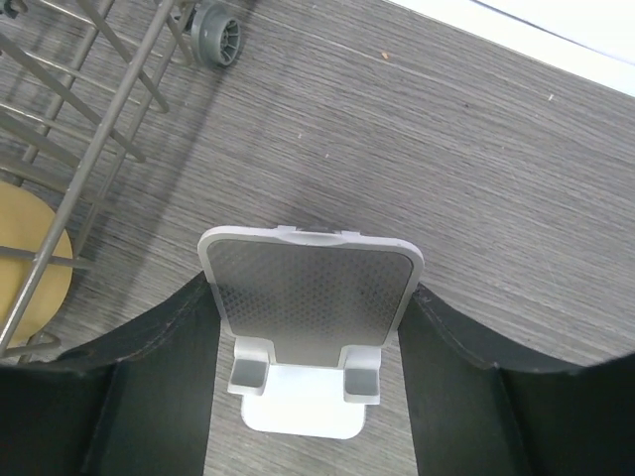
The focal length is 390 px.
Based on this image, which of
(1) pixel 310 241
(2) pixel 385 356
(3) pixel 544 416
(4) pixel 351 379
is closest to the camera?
(3) pixel 544 416

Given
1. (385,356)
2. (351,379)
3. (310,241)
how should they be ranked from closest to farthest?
1. (310,241)
2. (351,379)
3. (385,356)

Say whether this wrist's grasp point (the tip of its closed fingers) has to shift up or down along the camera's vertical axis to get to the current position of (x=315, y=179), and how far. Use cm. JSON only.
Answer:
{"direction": "up", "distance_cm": 5.2}

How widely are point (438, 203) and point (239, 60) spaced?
0.495 ft

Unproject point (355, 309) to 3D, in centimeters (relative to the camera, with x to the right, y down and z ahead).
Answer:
(1.2, 2.4, 13.0)

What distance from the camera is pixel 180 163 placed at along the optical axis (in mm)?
232

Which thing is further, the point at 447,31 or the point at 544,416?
the point at 447,31

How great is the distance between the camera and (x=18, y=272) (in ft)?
0.462

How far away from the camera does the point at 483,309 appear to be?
222mm

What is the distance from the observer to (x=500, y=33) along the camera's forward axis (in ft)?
0.811

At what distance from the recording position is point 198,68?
0.789ft

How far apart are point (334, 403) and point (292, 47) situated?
0.213 m

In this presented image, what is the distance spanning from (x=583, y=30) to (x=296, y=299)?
0.257 m

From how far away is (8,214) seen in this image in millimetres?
144

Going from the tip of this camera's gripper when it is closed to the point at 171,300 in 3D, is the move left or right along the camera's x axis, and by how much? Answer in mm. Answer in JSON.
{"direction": "left", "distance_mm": 39}

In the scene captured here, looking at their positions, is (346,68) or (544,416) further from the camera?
(346,68)

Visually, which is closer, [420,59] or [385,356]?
[385,356]

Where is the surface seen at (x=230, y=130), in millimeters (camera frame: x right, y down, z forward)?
(-54, -65, 235)

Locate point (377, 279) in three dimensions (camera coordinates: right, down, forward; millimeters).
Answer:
(18, 13, 119)

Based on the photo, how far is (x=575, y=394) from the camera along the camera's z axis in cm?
4.6

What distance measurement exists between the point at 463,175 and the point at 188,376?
0.195 meters

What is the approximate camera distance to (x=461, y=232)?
228mm

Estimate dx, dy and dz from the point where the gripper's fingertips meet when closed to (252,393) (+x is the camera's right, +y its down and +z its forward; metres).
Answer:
(-0.023, 0.043, 0.003)

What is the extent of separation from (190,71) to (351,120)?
0.345 feet

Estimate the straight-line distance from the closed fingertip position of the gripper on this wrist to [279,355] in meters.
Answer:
0.033

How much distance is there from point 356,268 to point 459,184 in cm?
14.3

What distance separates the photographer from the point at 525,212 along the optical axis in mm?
230
